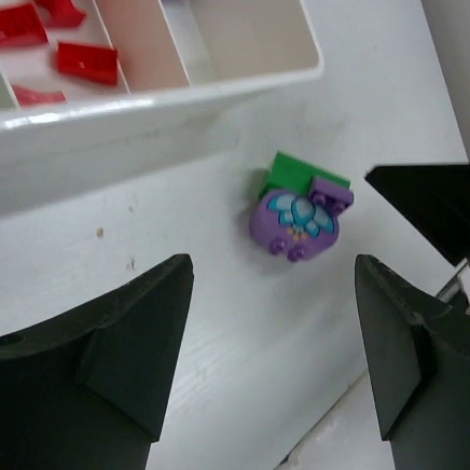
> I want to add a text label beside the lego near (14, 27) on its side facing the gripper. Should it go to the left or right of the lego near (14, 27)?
Right
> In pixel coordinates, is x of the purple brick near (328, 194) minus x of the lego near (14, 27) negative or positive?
Positive
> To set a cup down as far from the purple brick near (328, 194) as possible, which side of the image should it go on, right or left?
Left
